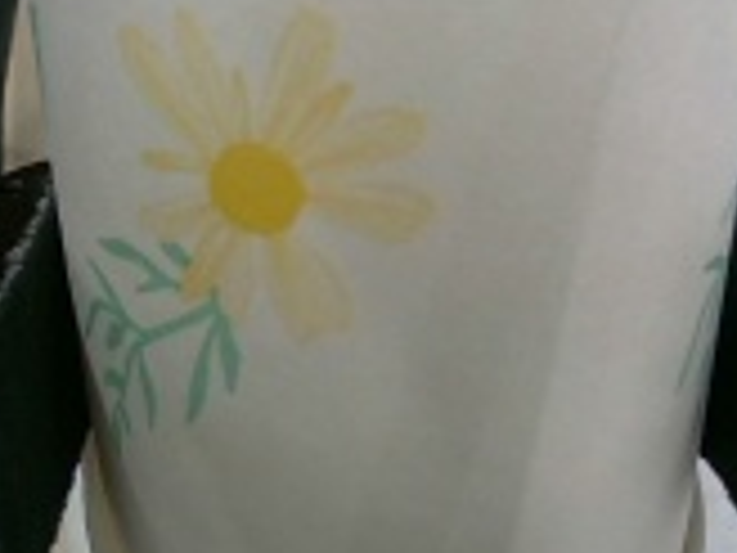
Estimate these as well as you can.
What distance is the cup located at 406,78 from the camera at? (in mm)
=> 65mm
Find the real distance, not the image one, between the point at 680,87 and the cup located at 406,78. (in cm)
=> 2.1cm
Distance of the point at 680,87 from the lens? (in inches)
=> 2.8in
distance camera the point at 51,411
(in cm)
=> 8.8cm
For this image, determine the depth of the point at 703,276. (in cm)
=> 8.4cm
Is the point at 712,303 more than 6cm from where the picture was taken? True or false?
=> true
